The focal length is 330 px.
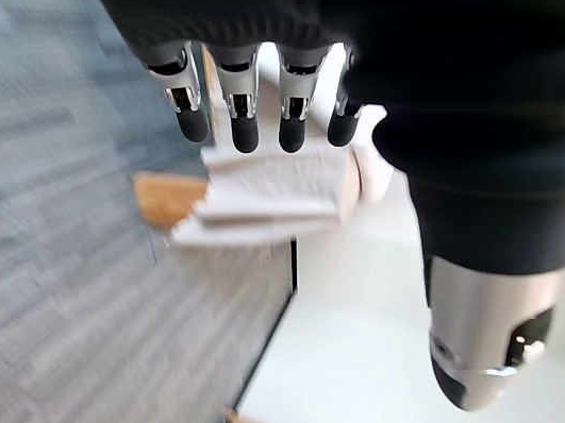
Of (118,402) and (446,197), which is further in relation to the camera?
(118,402)

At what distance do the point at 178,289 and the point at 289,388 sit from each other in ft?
3.120

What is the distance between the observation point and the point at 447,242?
0.079m

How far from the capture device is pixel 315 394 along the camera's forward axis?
1.569 metres

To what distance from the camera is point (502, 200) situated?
65 millimetres

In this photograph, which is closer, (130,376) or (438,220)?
(438,220)

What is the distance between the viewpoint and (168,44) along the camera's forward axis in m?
0.087

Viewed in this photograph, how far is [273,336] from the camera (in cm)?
183.8

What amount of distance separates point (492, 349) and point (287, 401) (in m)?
1.681

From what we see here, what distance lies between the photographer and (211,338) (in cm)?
119.3

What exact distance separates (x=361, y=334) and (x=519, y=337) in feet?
6.375

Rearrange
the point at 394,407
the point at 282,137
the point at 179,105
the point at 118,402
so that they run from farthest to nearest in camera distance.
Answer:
the point at 394,407
the point at 118,402
the point at 282,137
the point at 179,105

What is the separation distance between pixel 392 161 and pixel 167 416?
3.991 ft

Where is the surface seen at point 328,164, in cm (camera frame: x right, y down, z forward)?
(9.8, -10.1, 71.1)

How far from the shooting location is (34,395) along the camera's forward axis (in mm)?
616

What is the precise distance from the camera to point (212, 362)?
1.237m

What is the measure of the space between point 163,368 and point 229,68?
3.375 feet

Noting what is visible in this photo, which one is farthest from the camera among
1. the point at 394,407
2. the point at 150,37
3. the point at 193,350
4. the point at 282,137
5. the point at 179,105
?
the point at 394,407

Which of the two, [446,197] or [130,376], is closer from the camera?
[446,197]

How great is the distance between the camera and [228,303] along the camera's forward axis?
127.4 cm

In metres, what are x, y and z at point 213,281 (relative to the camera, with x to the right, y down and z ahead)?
(-0.235, 0.238, 1.135)

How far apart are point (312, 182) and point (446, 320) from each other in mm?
643

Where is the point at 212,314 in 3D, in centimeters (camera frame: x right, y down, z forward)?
(-24.6, 36.2, 117.1)
